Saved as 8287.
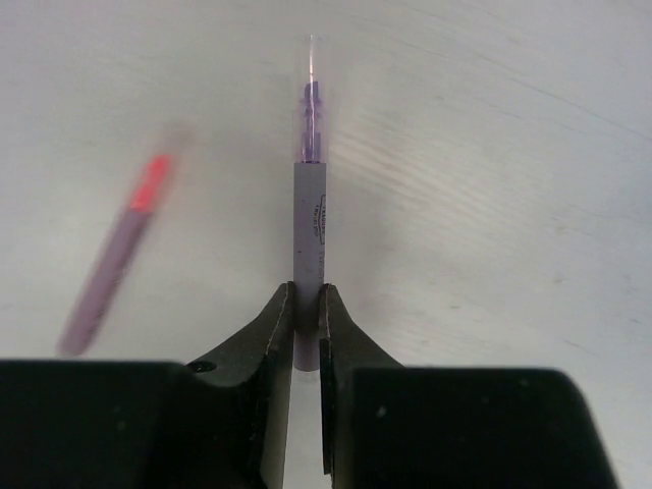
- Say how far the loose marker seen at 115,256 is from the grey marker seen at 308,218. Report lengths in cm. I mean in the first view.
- about 10.0 cm
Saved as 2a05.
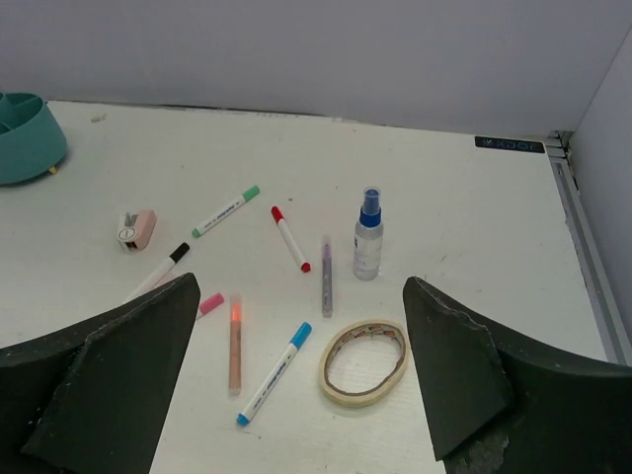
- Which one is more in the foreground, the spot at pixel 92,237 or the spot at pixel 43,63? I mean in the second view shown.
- the spot at pixel 92,237
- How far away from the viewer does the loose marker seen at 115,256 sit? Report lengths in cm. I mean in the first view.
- about 17.9 cm
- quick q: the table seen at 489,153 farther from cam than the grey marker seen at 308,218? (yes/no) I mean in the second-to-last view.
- yes
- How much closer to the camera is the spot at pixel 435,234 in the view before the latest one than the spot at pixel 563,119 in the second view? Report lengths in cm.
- 48.4 cm
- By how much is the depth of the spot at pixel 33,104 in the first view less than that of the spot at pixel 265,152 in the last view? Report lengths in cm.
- 49.0 cm
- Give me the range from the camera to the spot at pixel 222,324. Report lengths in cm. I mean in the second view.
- about 44.3 cm
